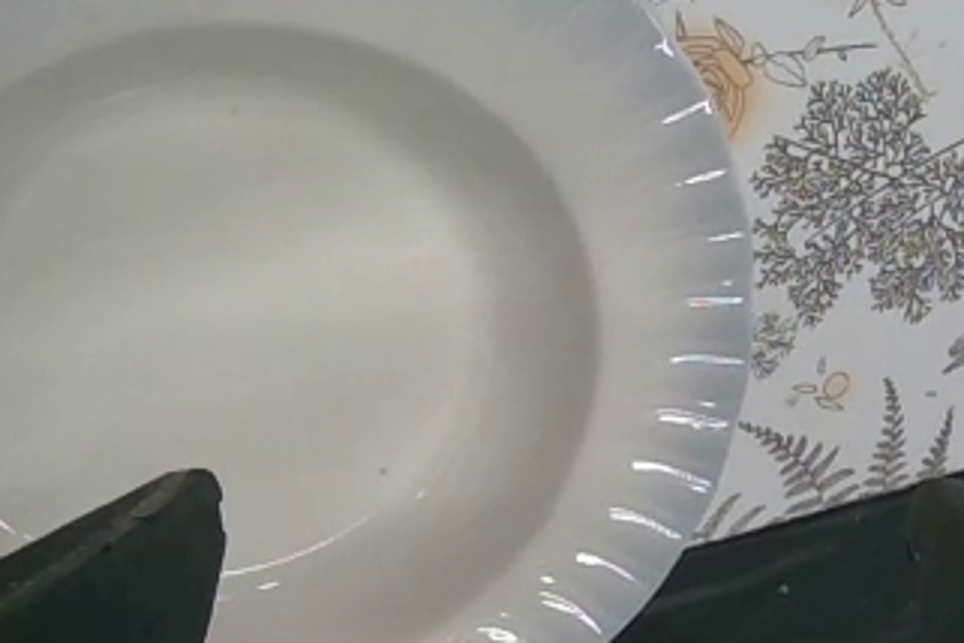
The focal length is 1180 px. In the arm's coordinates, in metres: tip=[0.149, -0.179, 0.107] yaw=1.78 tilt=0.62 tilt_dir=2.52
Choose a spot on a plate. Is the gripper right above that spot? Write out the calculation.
Plate: pixel (127, 151)
Spot straight below the gripper: (357, 276)
Gap right in the image ≈ -0.036 m
Gap up in the image ≈ 0.028 m
Image right, in the arm's axes = (cos(yaw), sin(yaw)) = (cos(1.78), sin(1.78)) = (-0.208, 0.978)
Image up, in the arm's axes = (-sin(yaw), cos(yaw)) = (-0.978, -0.208)
Move = gap right × image right + gap up × image up = -0.036 × (-0.208, 0.978) + 0.028 × (-0.978, -0.208) = (-0.020, -0.041) m
Goal = tip + move = (0.149, -0.179) + (-0.020, -0.041) = (0.129, -0.220) m
Length of the move = √((-0.020)² + (-0.041)²) = 0.046 m
Lined up (within 0.02 m)? 0.046 ≥ 0.02, so no
